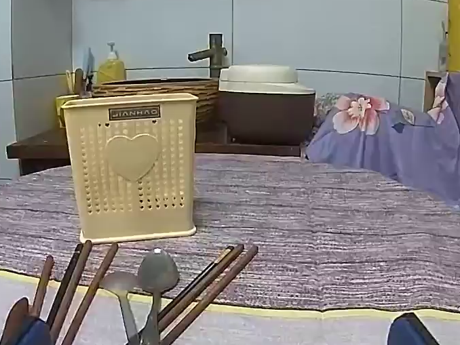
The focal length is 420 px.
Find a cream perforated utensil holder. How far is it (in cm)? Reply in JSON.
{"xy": [133, 145], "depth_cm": 42.3}
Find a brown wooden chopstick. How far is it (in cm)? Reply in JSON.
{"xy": [219, 286], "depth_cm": 36.0}
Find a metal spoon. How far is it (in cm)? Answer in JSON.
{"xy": [121, 282], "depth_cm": 36.2}
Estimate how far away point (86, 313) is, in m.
0.321
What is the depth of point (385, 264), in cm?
38.2
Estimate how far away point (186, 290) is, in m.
0.351
